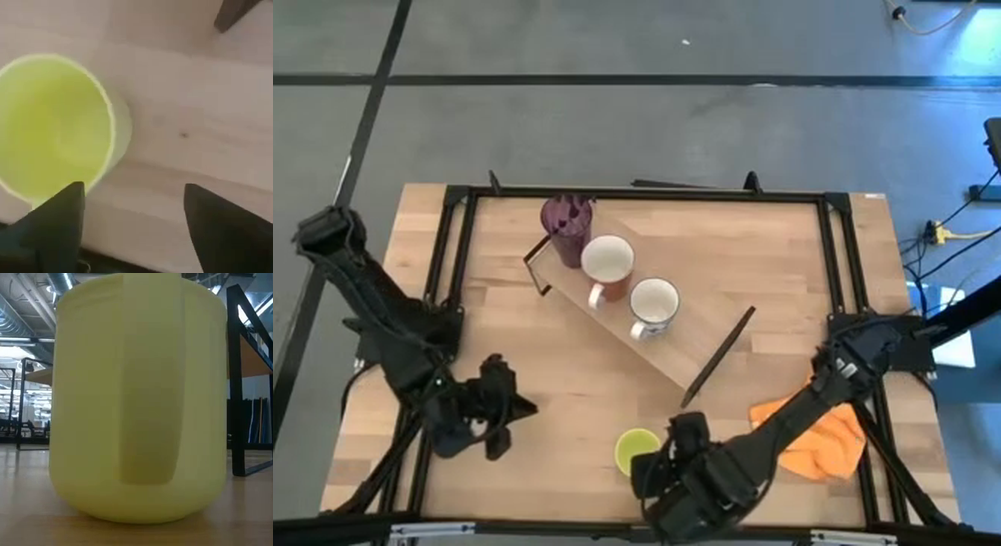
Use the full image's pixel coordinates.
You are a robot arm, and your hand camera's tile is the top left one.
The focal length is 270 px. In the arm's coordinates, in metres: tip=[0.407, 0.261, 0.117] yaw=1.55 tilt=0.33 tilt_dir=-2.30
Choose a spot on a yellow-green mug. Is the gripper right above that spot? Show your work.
Yellow-green mug: pixel (48, 123)
Going straight down, the gripper lands at: (162, 148)
Offset right in the image ≈ -0.095 m
Offset up in the image ≈ 0.022 m
Image right, in the arm's axes = (cos(yaw), sin(yaw)) = (cos(1.55), sin(1.55)) = (0.021, 1.000)
Image up, in the arm's axes = (-sin(yaw), cos(yaw)) = (-1.000, 0.021)
Move = offset right · image right + offset up · image up = -0.095 · (0.021, 1.000) + 0.022 · (-1.000, 0.021) = (-0.024, -0.095) m
Target = tip + move = (0.407, 0.261) + (-0.024, -0.095) = (0.383, 0.166) m
Distance to move = √((-0.024)² + (-0.095)²) = 0.098 m
Lined up (within 0.02 m)? 0.098 ≥ 0.02, so no
